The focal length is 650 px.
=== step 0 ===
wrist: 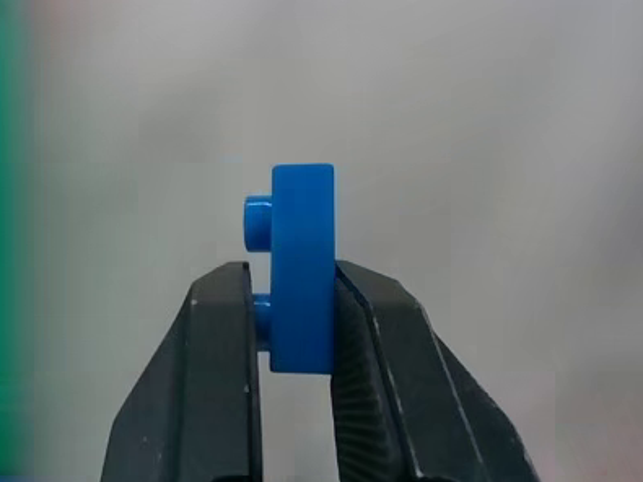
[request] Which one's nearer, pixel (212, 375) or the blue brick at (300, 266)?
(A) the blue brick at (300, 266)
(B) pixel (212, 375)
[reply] B
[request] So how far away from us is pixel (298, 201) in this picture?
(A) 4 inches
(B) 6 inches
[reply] A
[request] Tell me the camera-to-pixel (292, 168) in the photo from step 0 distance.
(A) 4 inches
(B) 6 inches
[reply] A
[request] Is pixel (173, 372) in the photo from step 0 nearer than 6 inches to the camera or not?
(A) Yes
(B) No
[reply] A
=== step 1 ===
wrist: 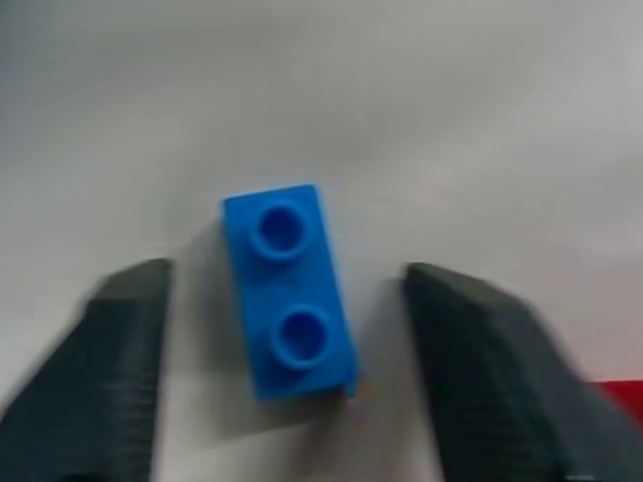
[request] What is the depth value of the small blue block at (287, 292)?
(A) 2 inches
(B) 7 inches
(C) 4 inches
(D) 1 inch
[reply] C
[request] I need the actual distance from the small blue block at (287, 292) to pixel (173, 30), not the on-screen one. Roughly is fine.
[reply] 2 inches
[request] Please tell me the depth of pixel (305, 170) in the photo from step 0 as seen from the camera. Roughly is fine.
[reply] 4 inches
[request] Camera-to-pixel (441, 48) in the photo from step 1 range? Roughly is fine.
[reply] 5 inches
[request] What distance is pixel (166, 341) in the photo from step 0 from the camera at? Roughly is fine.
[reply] 3 inches
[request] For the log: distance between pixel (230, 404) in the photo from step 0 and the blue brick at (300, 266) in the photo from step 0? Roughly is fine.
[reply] 1 inch
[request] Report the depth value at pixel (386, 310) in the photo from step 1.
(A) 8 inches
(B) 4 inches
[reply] B
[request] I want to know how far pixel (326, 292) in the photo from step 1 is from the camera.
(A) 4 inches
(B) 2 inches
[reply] A
